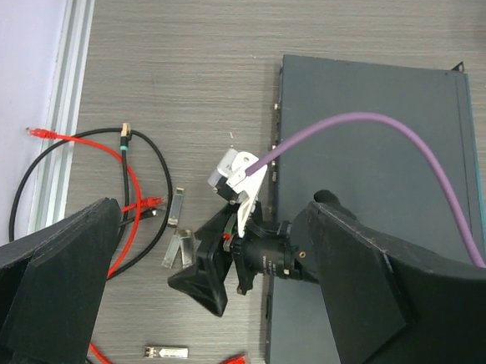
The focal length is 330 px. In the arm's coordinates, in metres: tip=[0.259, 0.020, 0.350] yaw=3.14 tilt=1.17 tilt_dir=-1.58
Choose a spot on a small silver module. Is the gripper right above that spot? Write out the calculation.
Small silver module: pixel (153, 351)
Where the gripper would land: (210, 244)
Error right in the picture ≈ -0.076 m
Error up in the picture ≈ -0.138 m
Picture right, in the arm's axes = (cos(yaw), sin(yaw)) = (cos(3.14), sin(3.14)) = (-1.000, 0.002)
Picture up, in the arm's axes = (-sin(yaw), cos(yaw)) = (-0.002, -1.000)
Move = error right × picture right + error up × picture up = -0.076 × (-1.000, 0.002) + (-0.138) × (-0.002, -1.000) = (0.076, 0.138) m
Goal = tip + move = (0.259, 0.020) + (0.076, 0.138) = (0.335, 0.158) m
Length of the move = √(0.076² + 0.138²) = 0.158 m
Lined up (within 0.02 m)? 0.158 ≥ 0.02, so no
